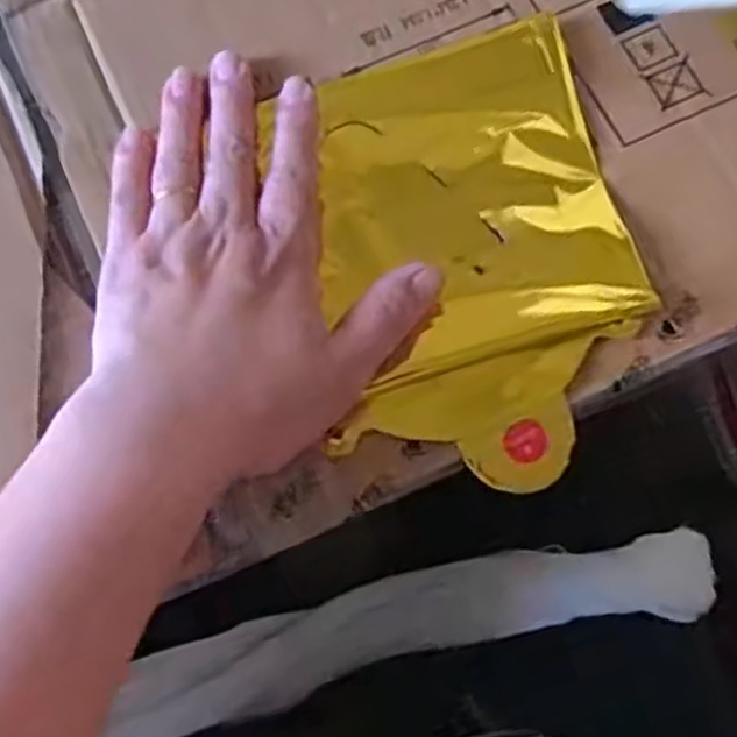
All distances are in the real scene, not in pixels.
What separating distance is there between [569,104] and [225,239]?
0.485 feet

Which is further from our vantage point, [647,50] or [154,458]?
[647,50]

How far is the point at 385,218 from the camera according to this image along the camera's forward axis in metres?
0.33

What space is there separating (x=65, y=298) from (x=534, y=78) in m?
0.20

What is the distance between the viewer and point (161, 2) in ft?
1.15

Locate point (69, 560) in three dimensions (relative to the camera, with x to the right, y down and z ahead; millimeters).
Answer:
(-79, 51, 232)

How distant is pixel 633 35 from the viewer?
0.36m

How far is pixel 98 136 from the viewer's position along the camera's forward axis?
13.27 inches

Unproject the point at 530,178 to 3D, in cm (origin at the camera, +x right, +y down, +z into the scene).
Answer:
(6.1, -7.2, 33.6)

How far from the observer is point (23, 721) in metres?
0.23

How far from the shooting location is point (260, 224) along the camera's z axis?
0.31 metres

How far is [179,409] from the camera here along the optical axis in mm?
262

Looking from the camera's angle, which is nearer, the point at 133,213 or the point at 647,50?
the point at 133,213

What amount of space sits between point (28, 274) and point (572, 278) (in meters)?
0.20

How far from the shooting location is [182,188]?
31.4 centimetres

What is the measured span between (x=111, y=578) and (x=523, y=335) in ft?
0.55

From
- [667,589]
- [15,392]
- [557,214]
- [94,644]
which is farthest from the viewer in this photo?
[667,589]

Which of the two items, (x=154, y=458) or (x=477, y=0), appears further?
(x=477, y=0)

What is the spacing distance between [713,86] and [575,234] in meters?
0.09

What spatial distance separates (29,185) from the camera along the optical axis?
32.9 cm

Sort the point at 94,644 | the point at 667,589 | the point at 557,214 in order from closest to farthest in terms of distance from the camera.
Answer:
the point at 94,644 < the point at 557,214 < the point at 667,589

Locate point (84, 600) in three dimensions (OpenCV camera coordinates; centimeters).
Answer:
(-7.6, 6.2, 23.6)

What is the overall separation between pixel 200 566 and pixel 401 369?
0.320 feet
